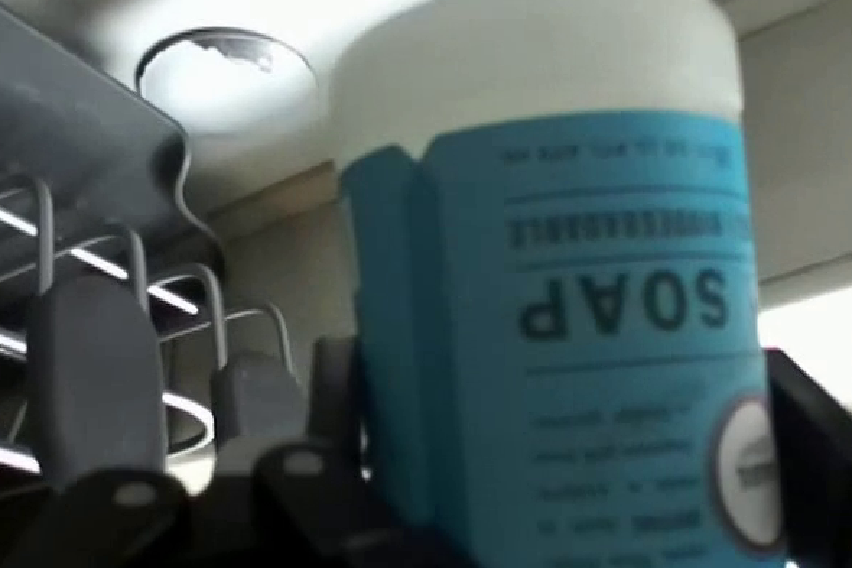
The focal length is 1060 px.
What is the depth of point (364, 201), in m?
0.152
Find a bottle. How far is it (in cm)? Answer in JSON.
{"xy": [572, 255], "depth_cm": 13.4}
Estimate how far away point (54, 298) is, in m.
0.242
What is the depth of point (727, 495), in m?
0.131
